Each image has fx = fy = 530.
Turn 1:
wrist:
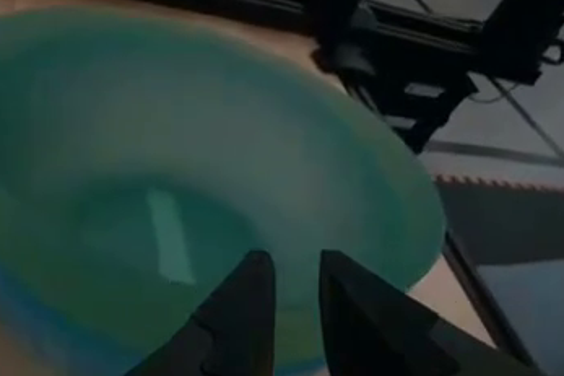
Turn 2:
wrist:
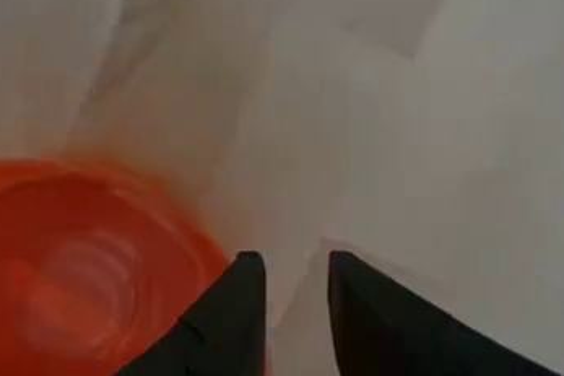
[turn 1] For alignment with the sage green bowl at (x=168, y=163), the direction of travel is left.
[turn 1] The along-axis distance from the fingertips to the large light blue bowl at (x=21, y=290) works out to 2 cm.
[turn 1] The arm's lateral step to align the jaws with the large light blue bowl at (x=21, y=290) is 7 cm left.
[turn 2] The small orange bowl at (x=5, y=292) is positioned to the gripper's left.
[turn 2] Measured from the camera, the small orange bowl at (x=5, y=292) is 16 cm away.
